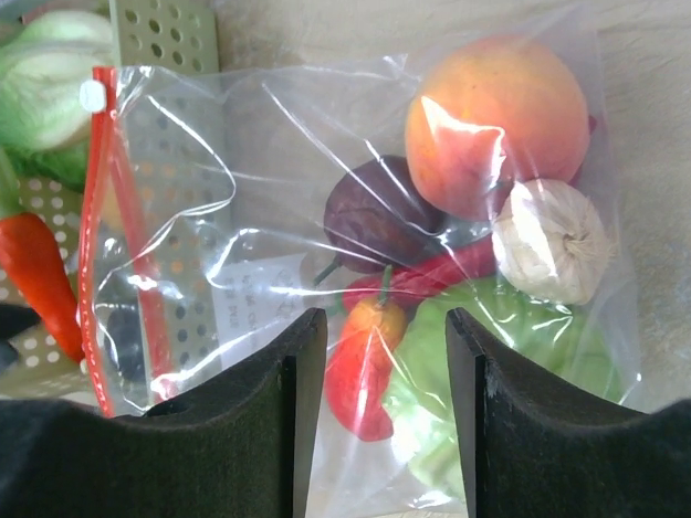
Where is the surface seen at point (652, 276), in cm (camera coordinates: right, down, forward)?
(14.3, 0.8, 20.9)

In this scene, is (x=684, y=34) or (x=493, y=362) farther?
(x=684, y=34)

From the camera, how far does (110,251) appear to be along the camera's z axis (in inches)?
9.71

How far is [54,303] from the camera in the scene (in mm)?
393

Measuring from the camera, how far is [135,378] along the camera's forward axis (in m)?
0.251

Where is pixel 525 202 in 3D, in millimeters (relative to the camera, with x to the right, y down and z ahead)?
(68, -21, 175)

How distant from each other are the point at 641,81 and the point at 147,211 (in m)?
0.252

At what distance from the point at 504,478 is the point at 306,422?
0.054 metres

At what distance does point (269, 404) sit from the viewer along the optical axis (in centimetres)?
8.3

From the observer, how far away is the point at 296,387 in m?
0.103

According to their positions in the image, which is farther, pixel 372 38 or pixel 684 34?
pixel 372 38

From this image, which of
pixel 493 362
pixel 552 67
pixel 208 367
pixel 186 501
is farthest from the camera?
pixel 208 367

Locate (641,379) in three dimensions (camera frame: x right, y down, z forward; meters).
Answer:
(0.142, 0.058, 0.214)

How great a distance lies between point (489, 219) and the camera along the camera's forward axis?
0.637 feet

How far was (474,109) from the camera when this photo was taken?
179 mm

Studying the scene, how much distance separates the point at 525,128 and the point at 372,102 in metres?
0.130

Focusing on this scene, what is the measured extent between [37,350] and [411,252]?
347 mm

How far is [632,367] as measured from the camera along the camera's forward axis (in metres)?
0.212

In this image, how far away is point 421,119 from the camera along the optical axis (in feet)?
0.629

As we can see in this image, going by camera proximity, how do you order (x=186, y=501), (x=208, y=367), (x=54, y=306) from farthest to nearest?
(x=54, y=306)
(x=208, y=367)
(x=186, y=501)

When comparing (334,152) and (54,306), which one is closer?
(334,152)

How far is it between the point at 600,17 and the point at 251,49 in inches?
8.70

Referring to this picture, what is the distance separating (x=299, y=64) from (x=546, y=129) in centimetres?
19.0
